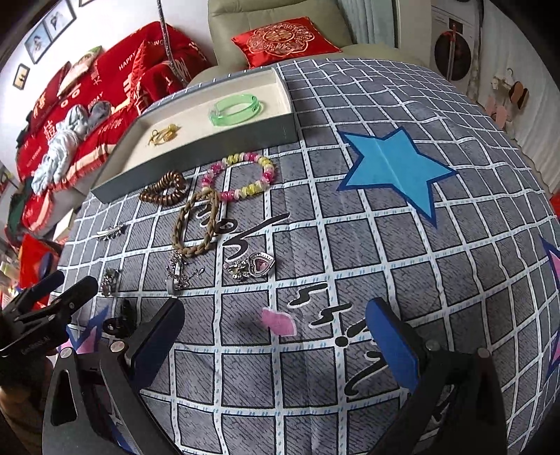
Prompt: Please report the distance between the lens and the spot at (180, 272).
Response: 16.1 cm

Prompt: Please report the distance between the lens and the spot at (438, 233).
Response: 13.1 cm

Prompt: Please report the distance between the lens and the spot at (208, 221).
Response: 16.6 cm

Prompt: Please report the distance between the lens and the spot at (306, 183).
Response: 17.9 cm

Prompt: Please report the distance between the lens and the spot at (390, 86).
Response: 25.4 cm

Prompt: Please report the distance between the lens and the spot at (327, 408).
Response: 9.4 cm

